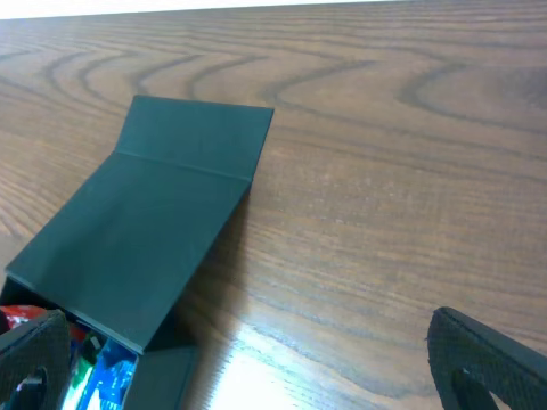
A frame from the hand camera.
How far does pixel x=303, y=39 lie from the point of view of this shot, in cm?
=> Around 38.5 centimetres.
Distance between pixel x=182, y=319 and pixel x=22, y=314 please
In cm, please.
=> Around 16.2 centimetres.
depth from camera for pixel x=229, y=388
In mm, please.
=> Around 326 millimetres.
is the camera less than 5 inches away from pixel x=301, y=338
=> No.
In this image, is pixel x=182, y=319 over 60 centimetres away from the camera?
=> No.
